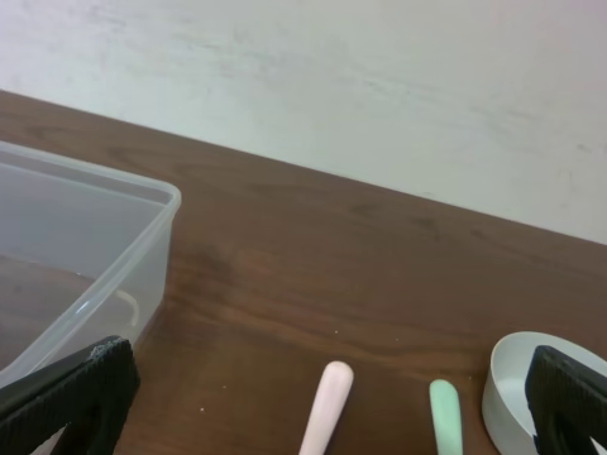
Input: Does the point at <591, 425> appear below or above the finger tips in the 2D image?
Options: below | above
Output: below
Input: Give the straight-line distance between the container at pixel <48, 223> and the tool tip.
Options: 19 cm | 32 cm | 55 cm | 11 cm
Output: 32 cm
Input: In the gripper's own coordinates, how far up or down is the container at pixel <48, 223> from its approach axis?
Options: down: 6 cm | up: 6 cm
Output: down: 6 cm
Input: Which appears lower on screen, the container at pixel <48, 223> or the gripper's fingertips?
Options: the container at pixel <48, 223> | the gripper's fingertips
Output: the gripper's fingertips
